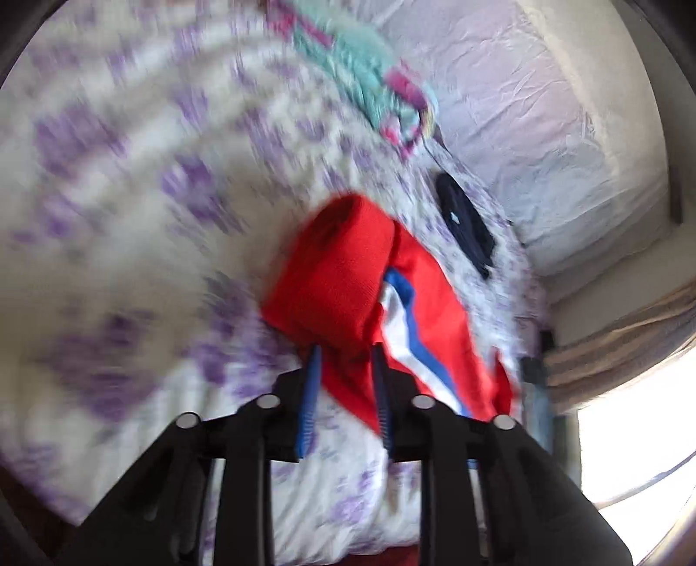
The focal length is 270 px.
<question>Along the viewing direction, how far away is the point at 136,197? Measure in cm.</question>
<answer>9.2 centimeters</answer>
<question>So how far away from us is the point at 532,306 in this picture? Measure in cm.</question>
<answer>92.3 centimeters</answer>
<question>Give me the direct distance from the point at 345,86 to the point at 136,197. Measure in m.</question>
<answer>0.432 meters</answer>
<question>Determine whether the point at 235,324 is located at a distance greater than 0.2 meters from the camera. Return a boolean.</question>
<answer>False</answer>
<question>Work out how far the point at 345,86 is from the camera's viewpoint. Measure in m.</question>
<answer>0.377 meters</answer>
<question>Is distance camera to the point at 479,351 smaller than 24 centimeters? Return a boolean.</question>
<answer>False</answer>
